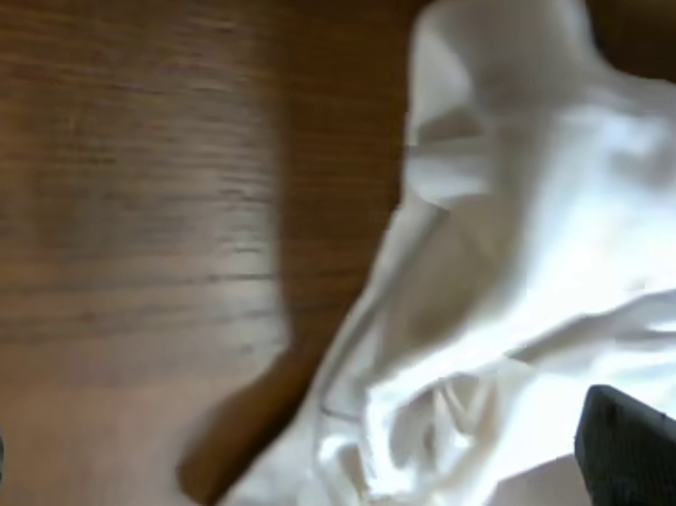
which way to nudge the arm for the T-shirt @ x=586, y=245, left or right
Options: right | left
right
vertical gripper-frame offset to the T-shirt @ x=586, y=245?
Options: 24 millimeters down | 24 millimeters up
24 millimeters up
How much more must the gripper move forward for its fingers to be level with the T-shirt @ x=586, y=245?
15 millimeters
